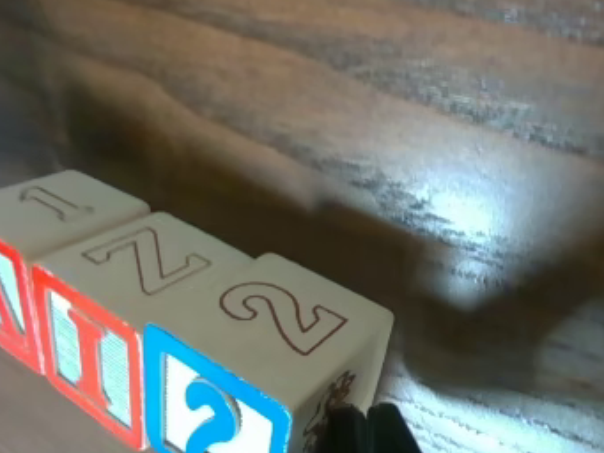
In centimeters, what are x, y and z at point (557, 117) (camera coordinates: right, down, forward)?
(3.3, -1.4, 7.2)

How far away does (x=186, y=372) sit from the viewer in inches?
3.49

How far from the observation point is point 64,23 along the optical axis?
0.127 meters

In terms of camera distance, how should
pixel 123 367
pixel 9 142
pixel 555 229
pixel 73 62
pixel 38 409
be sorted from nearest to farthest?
pixel 555 229, pixel 123 367, pixel 73 62, pixel 9 142, pixel 38 409

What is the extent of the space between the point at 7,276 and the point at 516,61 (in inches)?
3.86

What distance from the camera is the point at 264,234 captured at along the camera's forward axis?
0.367 feet

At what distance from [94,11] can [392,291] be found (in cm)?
8.1

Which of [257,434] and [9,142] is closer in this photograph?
[257,434]

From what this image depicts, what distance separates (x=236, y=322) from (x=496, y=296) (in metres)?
0.041

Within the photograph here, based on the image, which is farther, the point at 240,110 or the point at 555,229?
the point at 240,110

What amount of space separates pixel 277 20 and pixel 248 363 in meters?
0.054

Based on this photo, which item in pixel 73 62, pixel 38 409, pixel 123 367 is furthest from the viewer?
pixel 38 409

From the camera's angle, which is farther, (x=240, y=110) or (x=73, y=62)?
(x=73, y=62)

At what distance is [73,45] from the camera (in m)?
0.128

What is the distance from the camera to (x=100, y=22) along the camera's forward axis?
12.0cm

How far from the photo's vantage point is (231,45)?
10.1 cm

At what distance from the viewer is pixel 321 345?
0.291 feet

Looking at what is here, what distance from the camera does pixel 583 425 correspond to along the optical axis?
84mm

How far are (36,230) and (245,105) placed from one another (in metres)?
0.048

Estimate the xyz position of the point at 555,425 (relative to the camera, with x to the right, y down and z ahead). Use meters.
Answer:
(0.040, 0.032, 0.087)

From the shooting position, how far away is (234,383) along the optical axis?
8.2 cm

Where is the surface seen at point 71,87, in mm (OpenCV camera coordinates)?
(-50, -31, 133)

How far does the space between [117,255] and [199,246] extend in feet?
0.048
